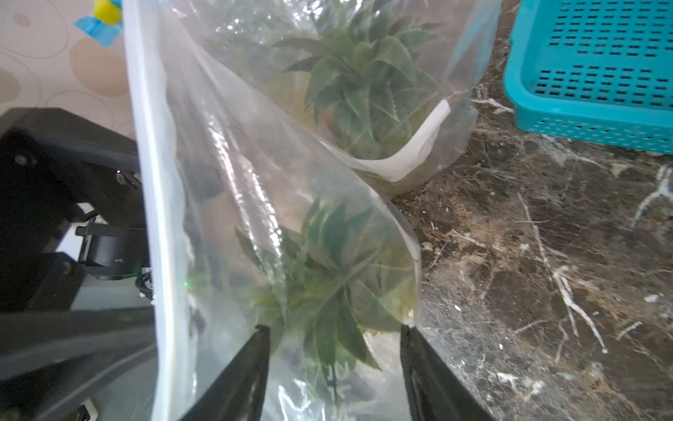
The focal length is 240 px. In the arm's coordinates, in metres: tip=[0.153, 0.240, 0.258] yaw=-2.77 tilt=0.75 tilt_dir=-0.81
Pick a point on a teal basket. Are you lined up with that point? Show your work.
Teal basket: pixel (590, 71)
Spot straight below the gripper: (397, 288)
Gap right in the image ≈ 0.242 m
Gap up in the image ≈ 0.247 m
Image right, in the arm's axes = (cos(yaw), sin(yaw)) = (cos(-2.77), sin(-2.77)) = (-0.932, -0.363)
Image up, in the arm's axes = (-sin(yaw), cos(yaw)) = (0.363, -0.932)
Move = gap right * image right + gap up * image up = 0.242 * (-0.932, -0.363) + 0.247 * (0.363, -0.932) = (-0.136, -0.318) m
Target = tip + move = (0.153, 0.240) + (-0.136, -0.318) = (0.017, -0.078) m
Distance to move = sqrt((-0.136)^2 + (-0.318)^2) = 0.346 m
Lined up (within 0.02 m)? 0.346 >= 0.02, so no
